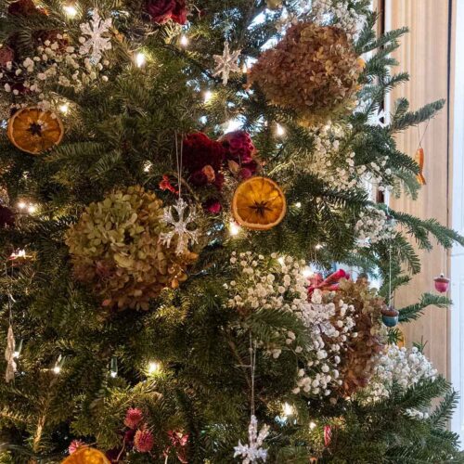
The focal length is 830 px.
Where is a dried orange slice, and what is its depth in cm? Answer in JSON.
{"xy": [34, 130], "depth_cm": 108.1}
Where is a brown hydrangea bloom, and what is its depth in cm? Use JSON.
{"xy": [125, 250], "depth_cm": 93.9}
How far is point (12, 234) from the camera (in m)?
1.052
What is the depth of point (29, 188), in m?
1.123
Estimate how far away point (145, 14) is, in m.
1.115
